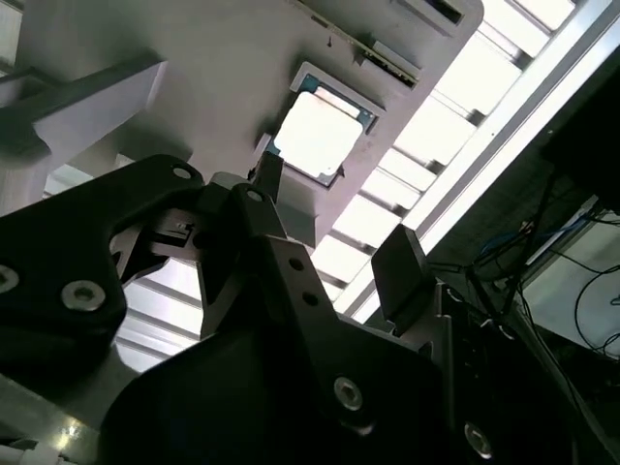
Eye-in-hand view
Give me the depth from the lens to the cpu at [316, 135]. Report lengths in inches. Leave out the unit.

8.9

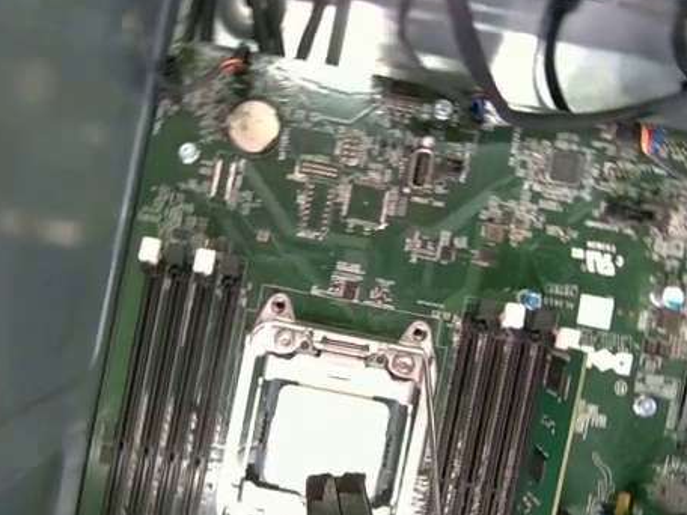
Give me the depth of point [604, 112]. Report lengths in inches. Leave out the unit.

9.2

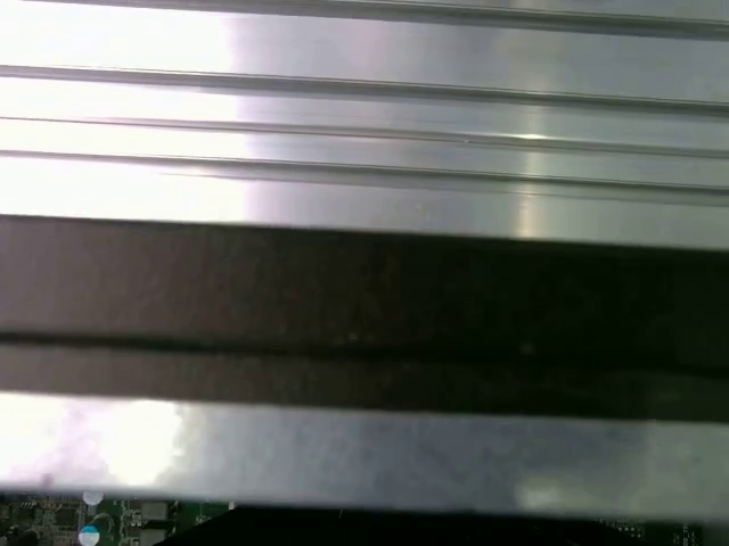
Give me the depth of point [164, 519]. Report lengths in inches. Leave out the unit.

6.6

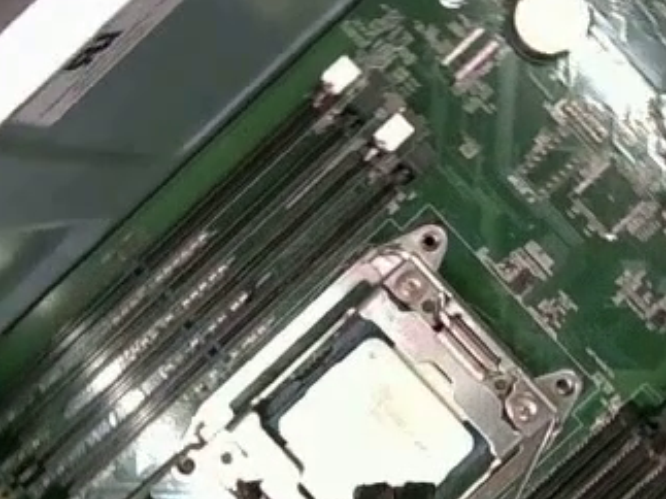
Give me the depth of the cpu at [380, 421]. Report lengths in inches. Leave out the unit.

8.9

